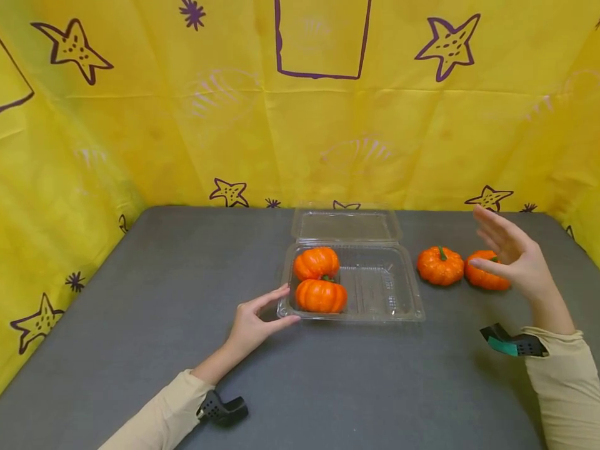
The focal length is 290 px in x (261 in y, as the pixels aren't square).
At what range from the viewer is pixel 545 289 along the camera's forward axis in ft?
1.064

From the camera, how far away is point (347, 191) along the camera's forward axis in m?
0.691

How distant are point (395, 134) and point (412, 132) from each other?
0.033 metres

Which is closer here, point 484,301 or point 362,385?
point 362,385

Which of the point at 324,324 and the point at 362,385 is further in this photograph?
the point at 324,324

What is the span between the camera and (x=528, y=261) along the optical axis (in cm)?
32.9

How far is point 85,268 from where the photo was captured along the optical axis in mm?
608

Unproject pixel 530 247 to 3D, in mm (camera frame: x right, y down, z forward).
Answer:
(279, 30, 335)

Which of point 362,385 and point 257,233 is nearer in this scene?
point 362,385

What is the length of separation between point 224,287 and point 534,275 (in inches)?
19.06

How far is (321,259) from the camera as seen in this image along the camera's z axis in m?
0.506

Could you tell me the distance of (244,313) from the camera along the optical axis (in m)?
0.438

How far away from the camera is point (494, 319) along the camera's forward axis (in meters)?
0.473

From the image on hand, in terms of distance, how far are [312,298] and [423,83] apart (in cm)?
45.8

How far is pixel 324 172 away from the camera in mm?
658

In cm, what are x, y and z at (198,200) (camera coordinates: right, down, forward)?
(-25.7, -6.9, 75.8)

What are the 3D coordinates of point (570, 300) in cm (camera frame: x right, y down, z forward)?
(55.8, 17.4, 56.8)

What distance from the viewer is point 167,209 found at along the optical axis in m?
0.772

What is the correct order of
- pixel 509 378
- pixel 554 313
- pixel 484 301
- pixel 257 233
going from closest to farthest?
1. pixel 554 313
2. pixel 509 378
3. pixel 484 301
4. pixel 257 233

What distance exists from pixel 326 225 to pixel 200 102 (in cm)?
38.4

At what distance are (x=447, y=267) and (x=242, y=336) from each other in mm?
371

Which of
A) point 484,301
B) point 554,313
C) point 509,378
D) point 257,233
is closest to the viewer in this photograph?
point 554,313

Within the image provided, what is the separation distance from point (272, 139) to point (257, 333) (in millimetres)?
408
